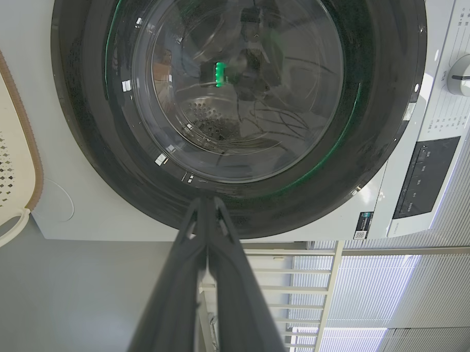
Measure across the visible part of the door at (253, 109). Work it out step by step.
Physical size: about 44.0 cm
Opposite edges: (63, 109), (411, 109)
Size in the image = 411 - 63 = 348 px
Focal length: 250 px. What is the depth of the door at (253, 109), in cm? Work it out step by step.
Depth = focal length * physical size / size in the image = 250 * 44.0 / 348 = 31.6 cm
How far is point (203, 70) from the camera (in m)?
0.35
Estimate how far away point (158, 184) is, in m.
0.38
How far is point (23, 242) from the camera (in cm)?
49.6
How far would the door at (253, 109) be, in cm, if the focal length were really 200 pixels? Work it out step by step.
Depth = focal length * physical size / size in the image = 200 * 44.0 / 348 = 25.3 cm
